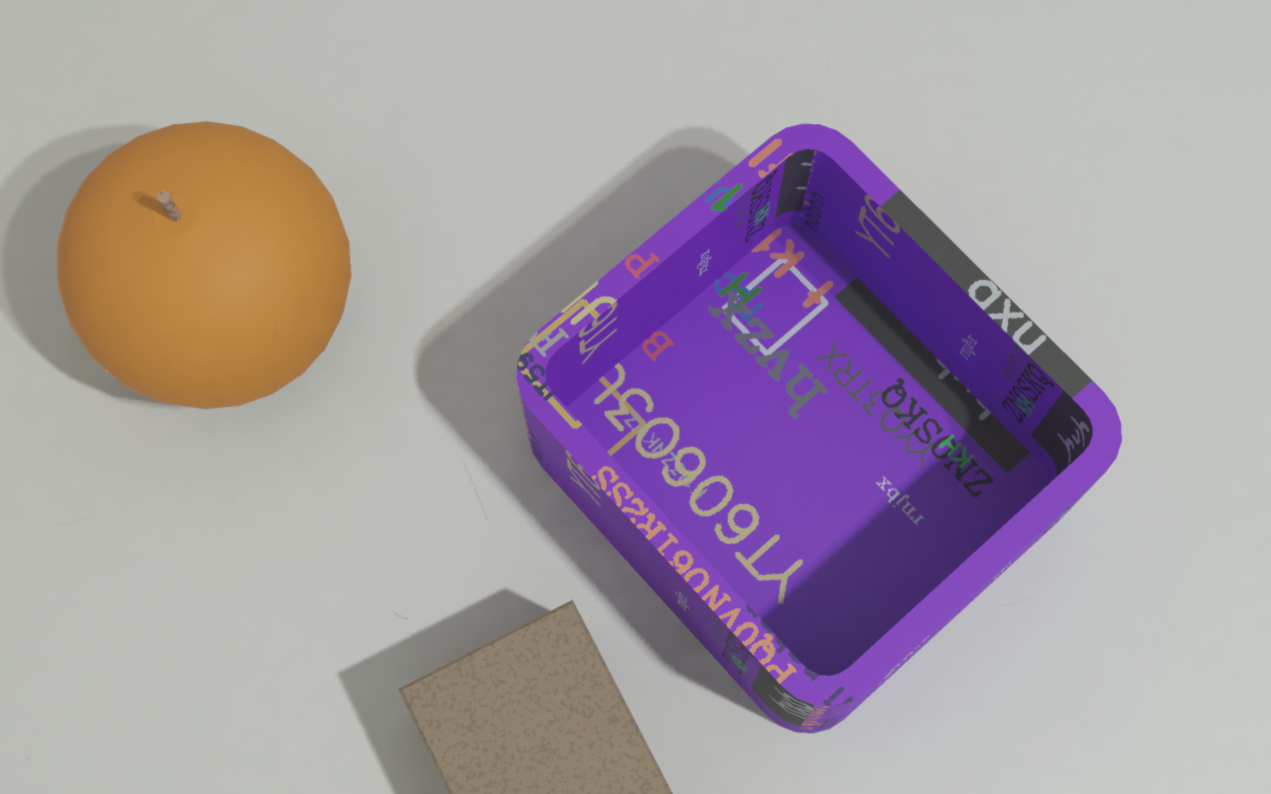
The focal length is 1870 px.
depth at the spot at pixel column 285, row 127 (inches): 18.0
depth diff the spot at pixel column 774, row 74 - the spot at pixel column 1070, row 407 (inches): 2.7
true distance the spot at pixel column 918, row 484 to the tray near column 811, row 424 (inches): 1.1
